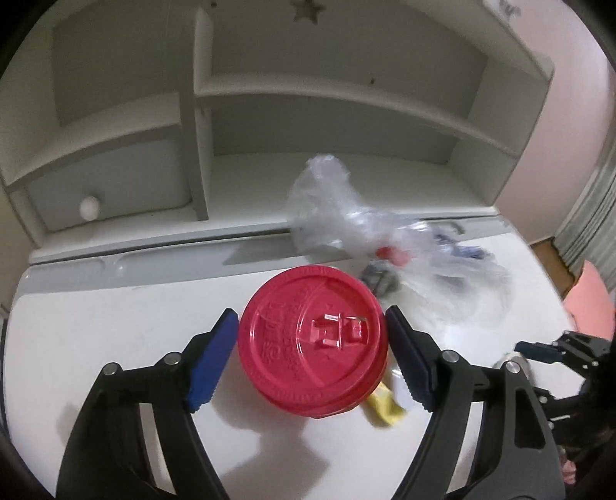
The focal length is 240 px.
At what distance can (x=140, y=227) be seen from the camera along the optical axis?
0.192 m

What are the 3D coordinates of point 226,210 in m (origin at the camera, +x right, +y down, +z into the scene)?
(-0.084, -0.040, 0.231)

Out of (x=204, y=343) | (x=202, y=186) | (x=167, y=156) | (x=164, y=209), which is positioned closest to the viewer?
(x=204, y=343)

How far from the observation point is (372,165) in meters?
0.359

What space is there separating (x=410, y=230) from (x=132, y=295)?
0.707 ft

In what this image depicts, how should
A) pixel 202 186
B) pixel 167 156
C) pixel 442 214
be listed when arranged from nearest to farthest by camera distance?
pixel 167 156, pixel 202 186, pixel 442 214

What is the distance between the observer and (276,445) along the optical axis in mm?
105

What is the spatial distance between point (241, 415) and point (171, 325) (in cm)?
8.0

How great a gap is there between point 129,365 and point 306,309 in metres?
0.134

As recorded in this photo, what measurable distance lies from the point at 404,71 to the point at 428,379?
397 mm

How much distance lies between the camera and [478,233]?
28.9cm

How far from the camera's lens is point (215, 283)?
0.577ft

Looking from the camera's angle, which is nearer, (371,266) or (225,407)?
(225,407)

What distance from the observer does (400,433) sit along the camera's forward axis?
0.377 feet

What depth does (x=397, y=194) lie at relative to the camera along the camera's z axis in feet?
1.013

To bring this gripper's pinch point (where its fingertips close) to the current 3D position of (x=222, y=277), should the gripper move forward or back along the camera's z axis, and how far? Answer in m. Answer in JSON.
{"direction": "forward", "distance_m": 0.050}

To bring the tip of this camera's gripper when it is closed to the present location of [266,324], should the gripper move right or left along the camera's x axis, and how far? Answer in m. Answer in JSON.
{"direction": "left", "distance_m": 0.019}

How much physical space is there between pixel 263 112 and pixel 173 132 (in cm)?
17.7

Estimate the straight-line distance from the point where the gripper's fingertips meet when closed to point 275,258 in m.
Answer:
0.082

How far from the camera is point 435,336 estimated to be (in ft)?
0.560

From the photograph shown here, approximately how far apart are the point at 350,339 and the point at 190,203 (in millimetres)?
207

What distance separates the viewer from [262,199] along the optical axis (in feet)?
0.824

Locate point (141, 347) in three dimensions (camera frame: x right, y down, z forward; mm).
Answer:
(-117, 69, 127)

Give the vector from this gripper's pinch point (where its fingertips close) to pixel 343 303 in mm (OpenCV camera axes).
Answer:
(17, -10, -21)

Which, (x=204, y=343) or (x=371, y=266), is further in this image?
(x=371, y=266)

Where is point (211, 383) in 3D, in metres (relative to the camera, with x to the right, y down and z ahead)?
(-0.037, 0.051, 0.075)
